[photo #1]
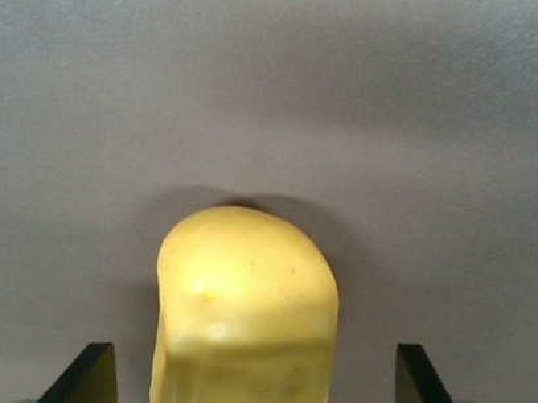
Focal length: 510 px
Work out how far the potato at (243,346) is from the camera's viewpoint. That's 135 mm.
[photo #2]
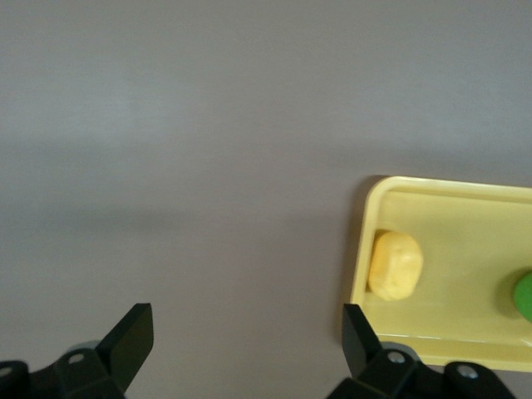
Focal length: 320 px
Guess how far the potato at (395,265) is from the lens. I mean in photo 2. It's roughly 401 mm from the lens.
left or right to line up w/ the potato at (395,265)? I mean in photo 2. I'm going with right.
